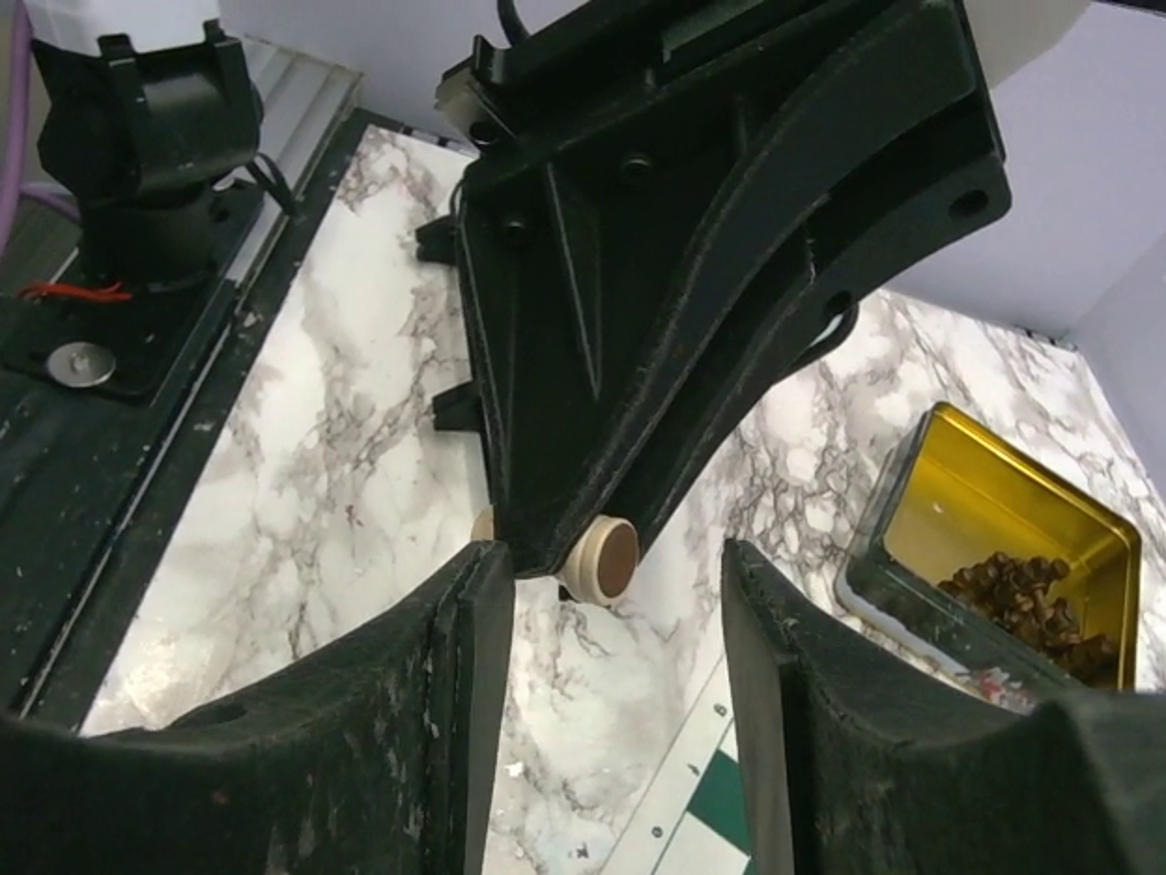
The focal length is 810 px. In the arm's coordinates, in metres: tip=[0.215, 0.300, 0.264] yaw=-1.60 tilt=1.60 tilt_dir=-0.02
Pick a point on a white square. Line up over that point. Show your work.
White square: at (701, 860)
Going straight down, the gripper lands at: (615, 556)
Offset right in the image ≈ 0.130 m
Offset up in the image ≈ 0.022 m (measured in the arm's xy plane; from this camera angle, the point appears below the landing spot)
Image right, in the arm's axes = (cos(yaw), sin(yaw)) = (cos(-1.60), sin(-1.60)) = (-0.029, -1.000)
Image up, in the arm's axes = (-sin(yaw), cos(yaw)) = (1.000, -0.029)
Move = offset right × image right + offset up × image up = 0.130 × (-0.029, -1.000) + 0.022 × (1.000, -0.029) = (0.018, -0.131) m
Goal = tip + move = (0.215, 0.300) + (0.018, -0.131) = (0.233, 0.169) m
Distance to move = √(0.018² + (-0.131)²) = 0.132 m
Lined up before moving (within 0.02 m)? 0.132 ≥ 0.02, so no
